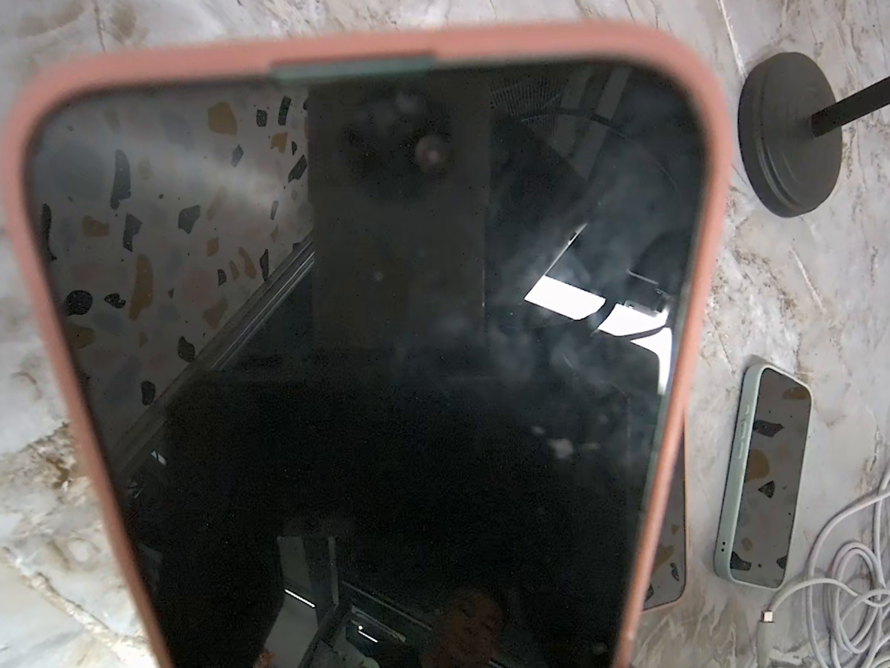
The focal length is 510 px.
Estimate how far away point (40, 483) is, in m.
0.188
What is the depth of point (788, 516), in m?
0.378
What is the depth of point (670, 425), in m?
0.064
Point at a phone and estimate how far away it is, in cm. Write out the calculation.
Position in the image: (776, 404)
Endpoints: (748, 584), (780, 370)
Span in the image = √((780 - 748)² + (584 - 370)²) = 216 px
Real span ≈ 14.8 cm
Distance = focal length · real span / span in the image = 510 · 14.8 / 216 = 34.9 cm
